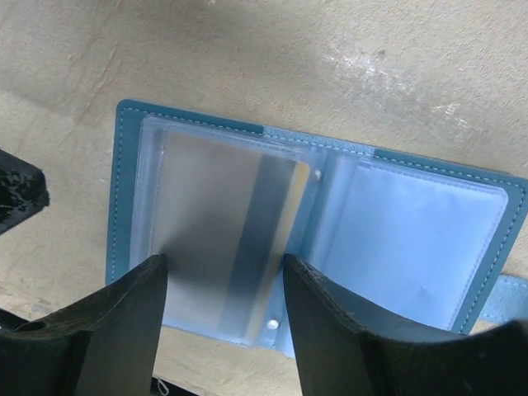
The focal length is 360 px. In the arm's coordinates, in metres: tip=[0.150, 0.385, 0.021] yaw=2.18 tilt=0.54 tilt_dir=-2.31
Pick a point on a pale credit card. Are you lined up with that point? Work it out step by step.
Pale credit card: pixel (228, 206)
Going straight down, the gripper lands at: (226, 260)
Error right in the image ~ 0.001 m
Error up in the image ~ 0.024 m
Image right, in the arm's axes = (cos(yaw), sin(yaw)) = (cos(2.18), sin(2.18)) = (-0.572, 0.820)
Image up, in the arm's axes = (-sin(yaw), cos(yaw)) = (-0.820, -0.572)
Move = error right * image right + error up * image up = 0.001 * (-0.572, 0.820) + 0.024 * (-0.820, -0.572) = (-0.020, -0.013) m
New position = tip + move = (0.150, 0.385) + (-0.020, -0.013) = (0.130, 0.372) m
Length of the move = sqrt((-0.020)**2 + (-0.013)**2) = 0.024 m
Lined up (within 0.02 m)? 0.024 >= 0.02, so no
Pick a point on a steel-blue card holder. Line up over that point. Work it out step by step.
Steel-blue card holder: pixel (120, 198)
Going straight down, the gripper lands at: (226, 260)
Error right in the image ~ -0.047 m
Error up in the image ~ 0.025 m
Image right, in the arm's axes = (cos(yaw), sin(yaw)) = (cos(2.18), sin(2.18)) = (-0.572, 0.820)
Image up, in the arm's axes = (-sin(yaw), cos(yaw)) = (-0.820, -0.572)
Move = error right * image right + error up * image up = -0.047 * (-0.572, 0.820) + 0.025 * (-0.820, -0.572) = (0.006, -0.053) m
New position = tip + move = (0.150, 0.385) + (0.006, -0.053) = (0.156, 0.332) m
Length of the move = sqrt(0.006**2 + (-0.053)**2) = 0.053 m
Lined up to begin with (within 0.02 m)? 0.053 >= 0.02, so no
